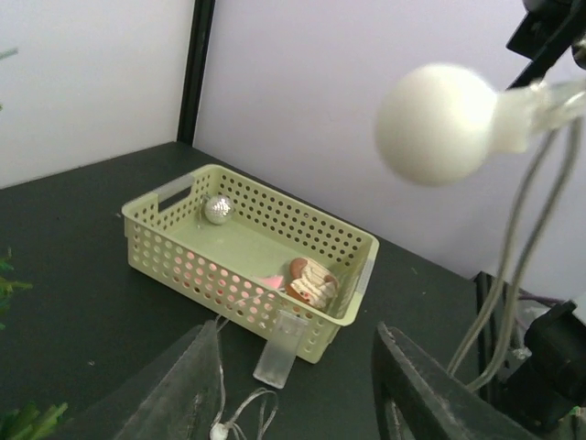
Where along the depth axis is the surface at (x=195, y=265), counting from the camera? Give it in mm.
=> 409 mm.
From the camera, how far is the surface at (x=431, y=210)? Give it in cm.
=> 71.2 cm.
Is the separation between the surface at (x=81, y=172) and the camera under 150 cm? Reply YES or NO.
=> YES.
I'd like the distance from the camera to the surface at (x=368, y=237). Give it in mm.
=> 536 mm.
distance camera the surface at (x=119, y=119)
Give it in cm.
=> 68.6 cm.
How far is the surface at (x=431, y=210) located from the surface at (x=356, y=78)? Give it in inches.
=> 11.6 in.
